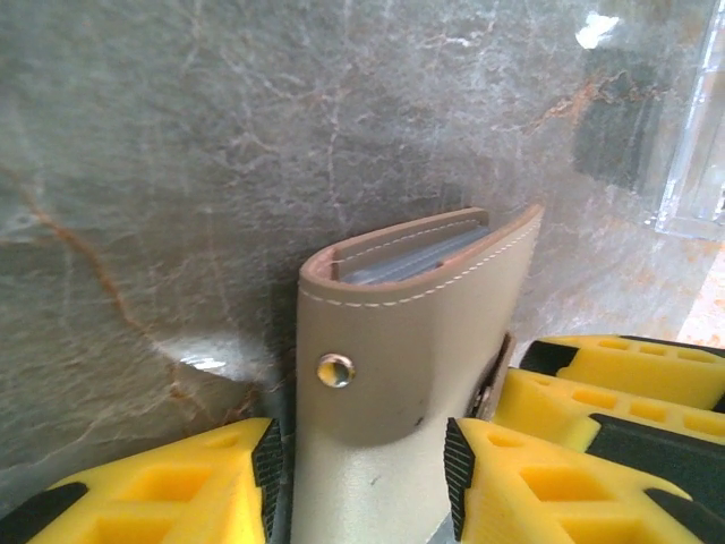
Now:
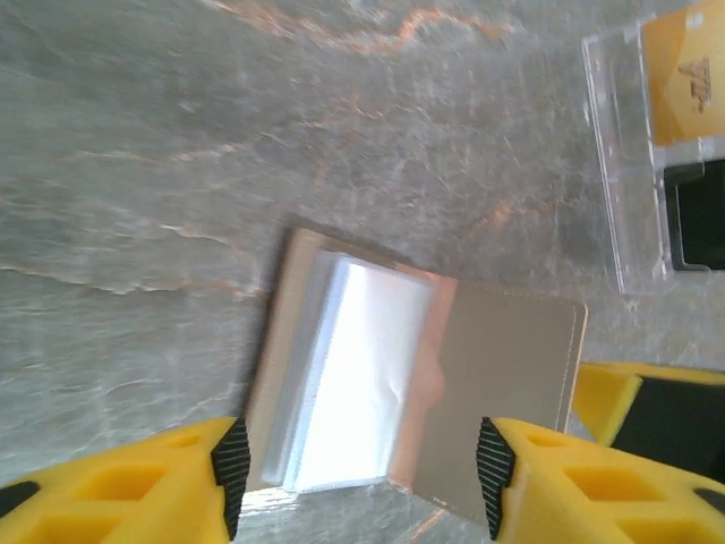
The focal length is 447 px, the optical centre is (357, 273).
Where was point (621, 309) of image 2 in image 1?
[648, 252]
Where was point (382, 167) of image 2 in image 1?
out of view
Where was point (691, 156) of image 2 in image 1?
out of view
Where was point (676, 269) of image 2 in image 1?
out of view
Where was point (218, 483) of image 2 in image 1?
on the gripper
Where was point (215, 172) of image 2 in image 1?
out of view
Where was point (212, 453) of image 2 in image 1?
on the gripper
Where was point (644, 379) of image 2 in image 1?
moved
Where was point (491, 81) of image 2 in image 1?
out of view
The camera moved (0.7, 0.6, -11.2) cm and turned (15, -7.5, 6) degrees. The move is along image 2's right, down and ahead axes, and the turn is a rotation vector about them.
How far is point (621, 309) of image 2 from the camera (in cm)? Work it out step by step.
Match in image 1: (648, 252)
Lens distortion: small
Without the rotation = (648, 252) rotated by (-15, 7.5, -6) degrees = (747, 337)
Shift in x = 747 - 621 = 126 px
Pixels from centre = 747 - 357 = 390 px
Depth = (focal length × move right - pixels from centre × move ahead) / shift = (447 × 0.7 - 390 × (-11.2)) / 126 = (312.9 - (-4368)) / 126 = 4680.9 / 126 = 37.1 cm
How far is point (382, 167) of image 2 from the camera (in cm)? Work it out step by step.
Match in image 1: out of view, so can't triangulate
Depth ≈ 20.5 cm
